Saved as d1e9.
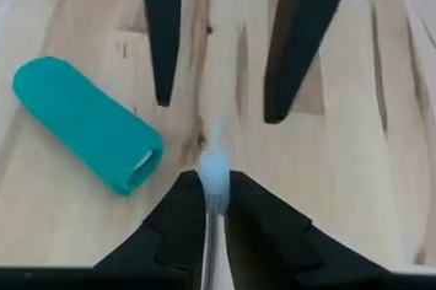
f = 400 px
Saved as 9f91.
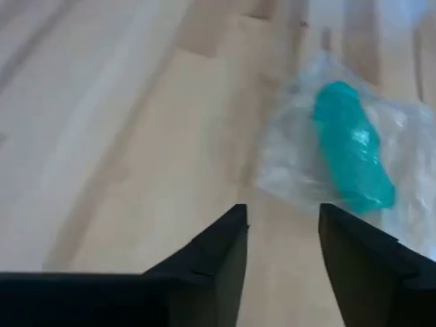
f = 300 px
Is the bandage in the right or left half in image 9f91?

right

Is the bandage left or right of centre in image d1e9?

left

